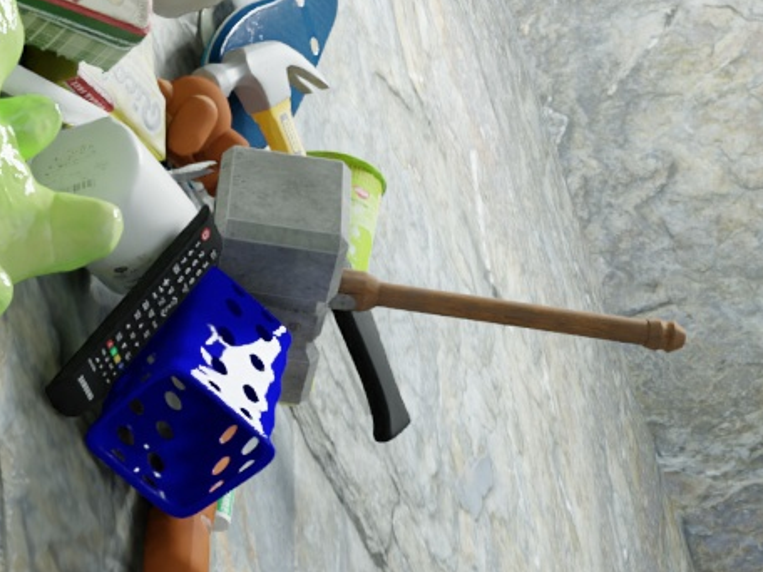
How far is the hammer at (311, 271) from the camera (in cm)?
100.2
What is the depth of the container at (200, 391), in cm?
90.6
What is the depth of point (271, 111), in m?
1.153
